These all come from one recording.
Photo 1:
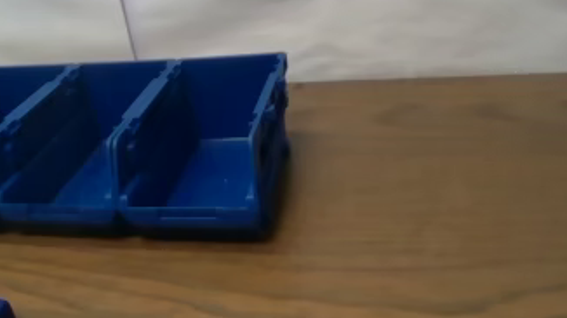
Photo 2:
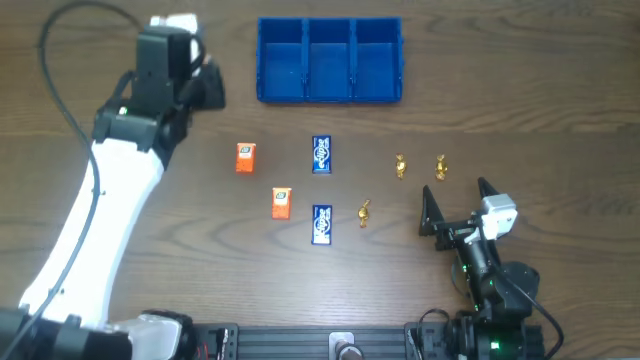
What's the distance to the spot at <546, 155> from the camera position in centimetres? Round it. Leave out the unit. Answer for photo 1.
45
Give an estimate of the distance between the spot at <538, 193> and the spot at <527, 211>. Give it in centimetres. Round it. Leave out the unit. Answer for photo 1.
2
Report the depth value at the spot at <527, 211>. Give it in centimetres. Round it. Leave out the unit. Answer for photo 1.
40
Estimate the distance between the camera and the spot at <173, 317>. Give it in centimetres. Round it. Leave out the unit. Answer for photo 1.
34
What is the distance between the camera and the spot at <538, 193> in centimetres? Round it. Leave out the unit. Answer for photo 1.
41
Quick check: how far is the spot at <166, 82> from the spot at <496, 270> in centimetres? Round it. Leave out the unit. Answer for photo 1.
27
